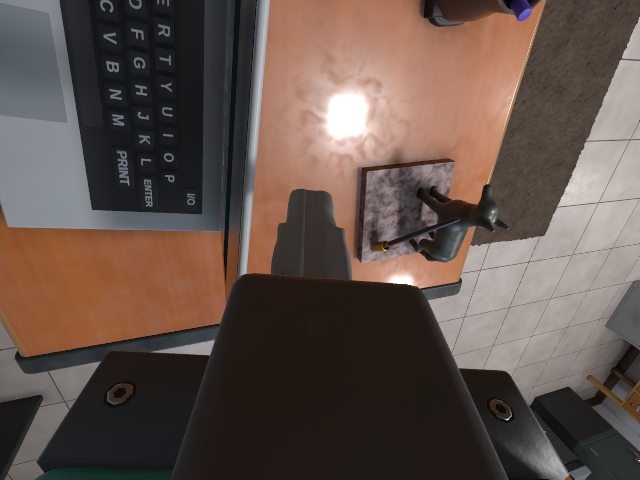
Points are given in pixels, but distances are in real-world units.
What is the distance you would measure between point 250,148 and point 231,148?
113 mm

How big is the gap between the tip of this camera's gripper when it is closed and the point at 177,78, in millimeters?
292

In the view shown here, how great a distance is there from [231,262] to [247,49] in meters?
0.153

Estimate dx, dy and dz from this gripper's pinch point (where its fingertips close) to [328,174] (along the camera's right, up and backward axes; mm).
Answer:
(18, 80, -311)

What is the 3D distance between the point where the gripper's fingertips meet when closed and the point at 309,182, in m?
0.315

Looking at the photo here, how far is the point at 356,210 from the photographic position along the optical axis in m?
0.523

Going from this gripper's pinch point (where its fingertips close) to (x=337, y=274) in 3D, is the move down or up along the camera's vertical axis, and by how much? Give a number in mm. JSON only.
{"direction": "down", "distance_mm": 30}

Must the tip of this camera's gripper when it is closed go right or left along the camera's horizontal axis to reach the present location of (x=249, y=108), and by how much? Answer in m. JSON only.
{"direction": "left", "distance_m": 0.032}

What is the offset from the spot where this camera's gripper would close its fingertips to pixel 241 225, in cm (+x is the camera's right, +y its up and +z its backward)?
(-4.3, -1.0, -2.9)

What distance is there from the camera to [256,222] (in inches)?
18.94

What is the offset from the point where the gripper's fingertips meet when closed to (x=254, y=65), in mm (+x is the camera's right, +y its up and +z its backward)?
(-27, 67, 11)

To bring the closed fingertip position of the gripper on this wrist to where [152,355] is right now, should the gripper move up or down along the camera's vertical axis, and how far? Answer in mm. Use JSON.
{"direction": "down", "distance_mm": 41}

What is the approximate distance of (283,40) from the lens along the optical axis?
37.9cm

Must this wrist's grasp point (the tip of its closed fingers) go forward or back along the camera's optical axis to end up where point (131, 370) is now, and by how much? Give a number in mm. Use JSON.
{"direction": "back", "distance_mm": 110}

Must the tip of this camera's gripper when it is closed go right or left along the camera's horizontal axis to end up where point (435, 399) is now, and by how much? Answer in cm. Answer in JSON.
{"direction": "right", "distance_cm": 1.8}

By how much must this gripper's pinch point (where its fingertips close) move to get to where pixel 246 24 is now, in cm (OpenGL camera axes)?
(-3.7, 10.6, -1.6)

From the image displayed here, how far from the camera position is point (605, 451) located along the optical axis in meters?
2.560

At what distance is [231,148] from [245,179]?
0.356 ft

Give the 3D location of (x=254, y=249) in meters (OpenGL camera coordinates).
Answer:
(-0.103, -0.015, -0.502)

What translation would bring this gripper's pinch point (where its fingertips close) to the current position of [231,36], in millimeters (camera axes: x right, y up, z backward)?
(-78, 172, -132)
